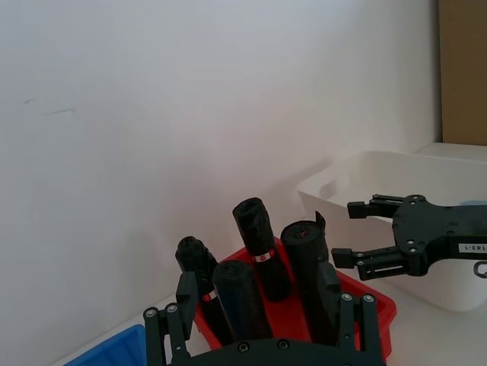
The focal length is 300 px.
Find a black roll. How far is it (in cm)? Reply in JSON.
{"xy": [251, 215], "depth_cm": 39.3}
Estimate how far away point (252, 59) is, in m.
0.54
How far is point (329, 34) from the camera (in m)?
0.61
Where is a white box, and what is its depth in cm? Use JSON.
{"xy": [449, 182], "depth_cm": 48.2}
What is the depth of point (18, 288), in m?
0.42
